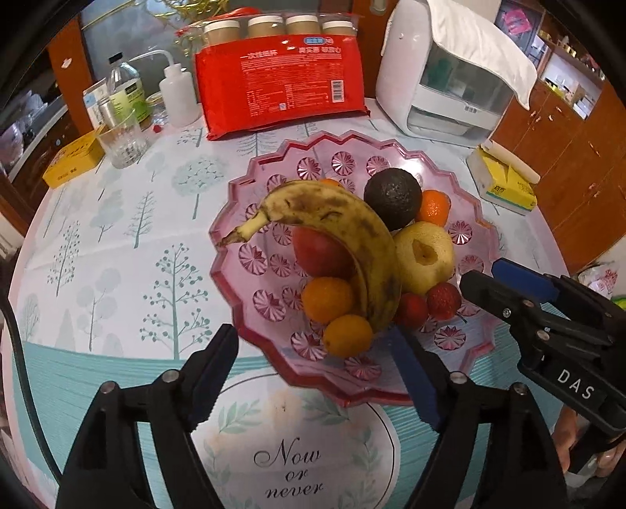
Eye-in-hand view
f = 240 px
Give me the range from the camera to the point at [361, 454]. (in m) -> 0.166 meters
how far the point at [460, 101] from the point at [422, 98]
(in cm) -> 7.8 centimeters
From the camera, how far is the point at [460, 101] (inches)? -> 11.2 inches
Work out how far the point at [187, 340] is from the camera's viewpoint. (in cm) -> 20.1 centimeters
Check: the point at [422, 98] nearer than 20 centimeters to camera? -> Nope
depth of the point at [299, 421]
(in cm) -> 17.9 centimeters
